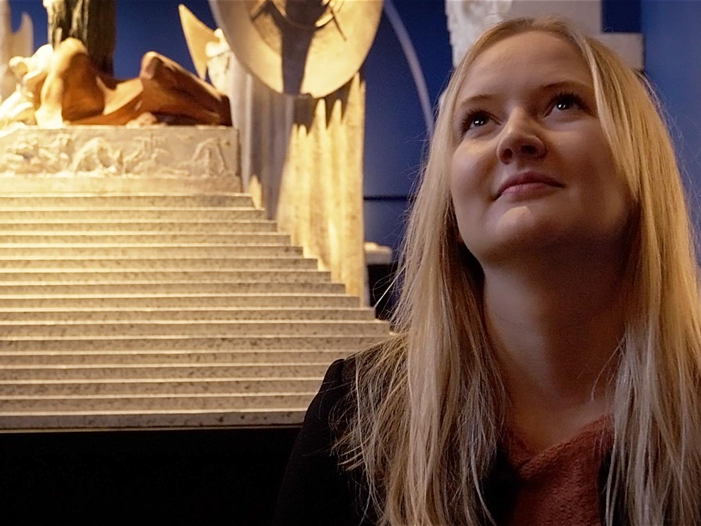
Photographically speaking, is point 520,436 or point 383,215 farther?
point 383,215

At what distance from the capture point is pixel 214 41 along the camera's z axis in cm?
634

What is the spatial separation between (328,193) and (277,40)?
1121 mm

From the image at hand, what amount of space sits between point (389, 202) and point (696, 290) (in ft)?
16.3

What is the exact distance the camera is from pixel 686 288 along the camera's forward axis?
52.1 inches

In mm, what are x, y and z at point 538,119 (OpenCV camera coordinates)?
(276, -210, 1297)

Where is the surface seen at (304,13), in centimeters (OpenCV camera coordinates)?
(-24, -130, 466)

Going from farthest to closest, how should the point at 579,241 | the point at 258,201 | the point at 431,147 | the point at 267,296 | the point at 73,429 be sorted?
the point at 258,201, the point at 267,296, the point at 73,429, the point at 431,147, the point at 579,241

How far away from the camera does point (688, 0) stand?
4282mm

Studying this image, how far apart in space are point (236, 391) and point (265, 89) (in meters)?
2.29

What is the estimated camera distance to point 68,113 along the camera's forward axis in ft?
18.0

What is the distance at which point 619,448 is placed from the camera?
1224 millimetres

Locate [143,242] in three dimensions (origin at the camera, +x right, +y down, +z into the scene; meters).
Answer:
(-1.13, -0.11, 4.90)

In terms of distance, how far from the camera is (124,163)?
5.31 m

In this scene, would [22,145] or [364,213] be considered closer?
[22,145]

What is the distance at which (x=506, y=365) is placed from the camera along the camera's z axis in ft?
4.52

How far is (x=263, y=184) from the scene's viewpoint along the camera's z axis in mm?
5965

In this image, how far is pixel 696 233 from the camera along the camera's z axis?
1728 mm

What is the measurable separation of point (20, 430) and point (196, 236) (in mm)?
1553

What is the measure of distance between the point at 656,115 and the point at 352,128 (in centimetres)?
398

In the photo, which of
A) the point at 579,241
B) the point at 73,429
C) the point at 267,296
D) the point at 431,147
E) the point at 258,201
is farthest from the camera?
the point at 258,201

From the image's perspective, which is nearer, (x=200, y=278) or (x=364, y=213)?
(x=200, y=278)

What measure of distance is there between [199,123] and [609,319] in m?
4.61
